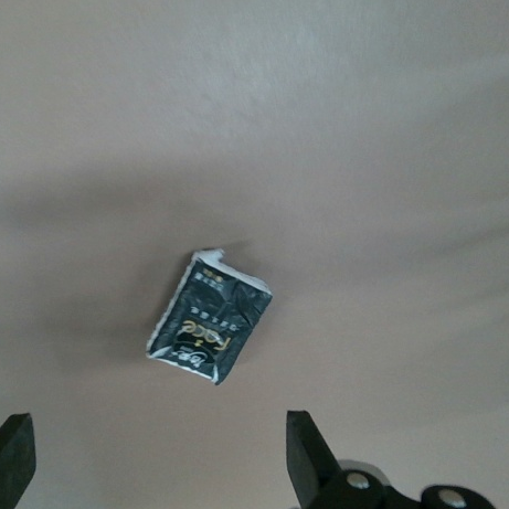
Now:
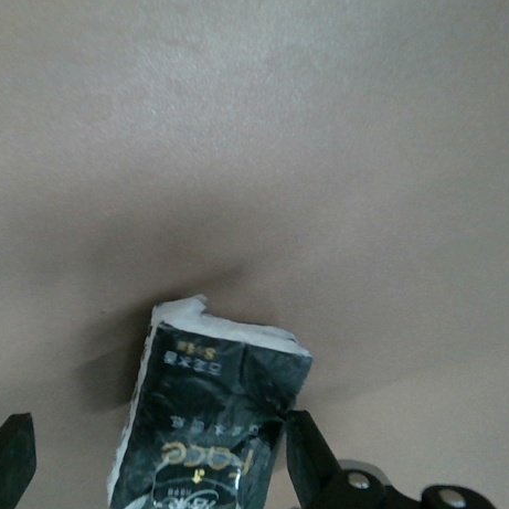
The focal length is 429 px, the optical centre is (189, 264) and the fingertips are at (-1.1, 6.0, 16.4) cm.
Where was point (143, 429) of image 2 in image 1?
[176, 311]
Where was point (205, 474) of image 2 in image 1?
[202, 343]
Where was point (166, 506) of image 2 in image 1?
[177, 355]
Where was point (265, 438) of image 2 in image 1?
[238, 334]
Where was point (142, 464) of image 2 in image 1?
[172, 329]
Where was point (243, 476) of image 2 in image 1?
[222, 350]
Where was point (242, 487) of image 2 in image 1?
[220, 356]
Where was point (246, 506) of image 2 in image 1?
[220, 367]
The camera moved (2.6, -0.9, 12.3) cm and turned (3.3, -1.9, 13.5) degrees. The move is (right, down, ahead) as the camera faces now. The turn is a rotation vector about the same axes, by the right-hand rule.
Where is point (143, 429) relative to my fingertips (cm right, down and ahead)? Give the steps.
Match in image 1: (176, 311)
Lens distortion: small
Without the rotation = (176, 311) rotated by (-3.3, 1.9, -13.5) degrees = (204, 336)
Parallax in y = 336 − 429 = -93 px
Pixels from centre = 336 − 264 = 72 px
Depth = (focal length × move down − pixels from centre × move ahead) / parallax = (429 × (-0.9) − 72 × 12.3) / (-93) = (-386.1 − 885.6) / (-93) = -1271.7 / (-93) = 13.7 cm
Right of the camera = (x − centre x) × depth / focal length = (143 − 189) × 13.7 / 429 = -1.5 cm
Down from the camera = (y − centre y) × depth / focal length = (429 − 264) × 13.7 / 429 = 5.3 cm
Offset = (right, down, depth) − fingertips = (-1.5, 5.3, 13.7) − (-1.1, 6.0, 16.4) = (-0.4, -0.7, -2.7) cm
Would closing now pinch that exact spot? maybe
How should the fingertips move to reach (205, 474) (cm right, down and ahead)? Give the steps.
Match in image 1: (202, 343)
Lens distortion: small
Without the rotation = (202, 343) rotated by (-3.3, 1.9, -13.5) degrees = (238, 362)
Parallax in y = 362 − 474 = -112 px
Pixels from centre = 362 − 264 = 98 px
Depth = (focal length × move down − pixels from centre × move ahead) / parallax = (429 × (-0.9) − 98 × 12.3) / (-112) = (-386.1 − 1205.4) / (-112) = -1591.5 / (-112) = 14.2 cm
Right of the camera = (x − centre x) × depth / focal length = (205 − 189) × 14.2 / 429 = 0.5 cm
Down from the camera = (y − centre y) × depth / focal length = (474 − 264) × 14.2 / 429 = 7.0 cm
Offset = (right, down, depth) − fingertips = (0.5, 7.0, 14.2) − (-1.1, 6.0, 16.4) = (1.6, 1.0, -2.2) cm
Would closing now pinch that exact spot? yes
